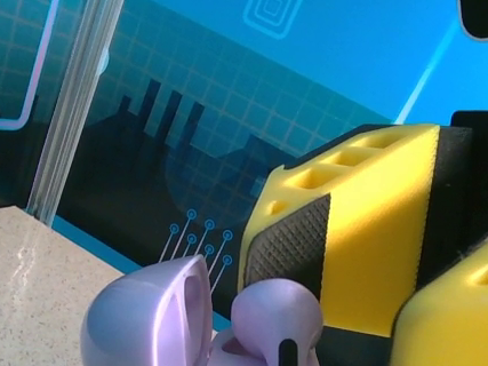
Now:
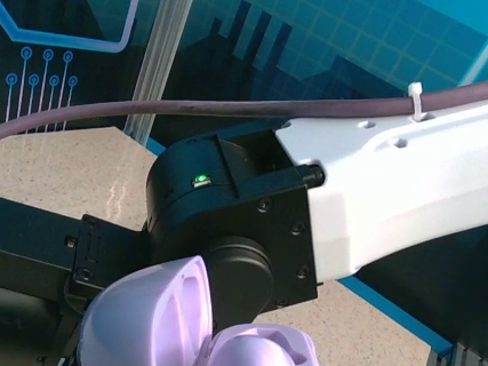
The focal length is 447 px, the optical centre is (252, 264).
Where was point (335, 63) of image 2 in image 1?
[249, 142]
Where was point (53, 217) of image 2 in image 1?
moved
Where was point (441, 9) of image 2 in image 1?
[347, 94]
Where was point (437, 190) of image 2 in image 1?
hidden
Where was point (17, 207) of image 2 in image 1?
moved
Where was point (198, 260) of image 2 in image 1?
moved
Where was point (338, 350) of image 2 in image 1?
out of view
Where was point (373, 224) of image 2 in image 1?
out of view
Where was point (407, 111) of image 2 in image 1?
moved
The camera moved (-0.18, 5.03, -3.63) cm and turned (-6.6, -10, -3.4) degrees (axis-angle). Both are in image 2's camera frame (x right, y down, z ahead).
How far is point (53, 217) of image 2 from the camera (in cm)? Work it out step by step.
In image 1: it moved, so can't triangulate
Depth by eye ≈ 19.1 cm
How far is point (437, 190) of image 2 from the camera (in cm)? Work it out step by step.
In image 1: hidden, so can't triangulate
Depth by eye ≈ 18.1 cm
